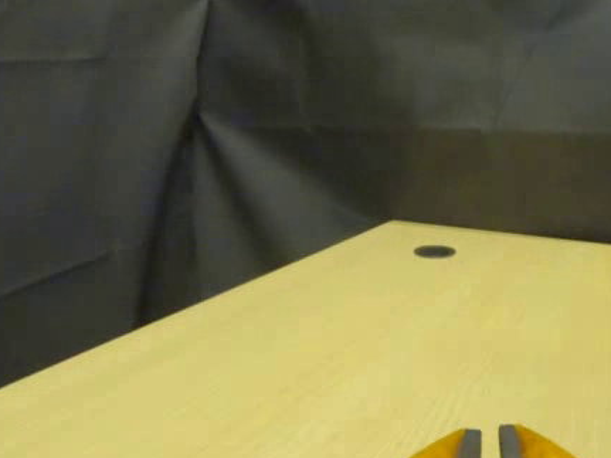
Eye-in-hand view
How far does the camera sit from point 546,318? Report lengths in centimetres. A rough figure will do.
38 centimetres

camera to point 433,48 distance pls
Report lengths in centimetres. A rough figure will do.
66 centimetres

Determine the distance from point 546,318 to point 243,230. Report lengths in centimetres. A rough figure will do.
68 centimetres

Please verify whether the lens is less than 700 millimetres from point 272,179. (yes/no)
no

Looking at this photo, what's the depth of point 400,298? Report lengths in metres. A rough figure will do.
0.48 metres

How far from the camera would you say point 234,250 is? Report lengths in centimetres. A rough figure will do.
96 centimetres

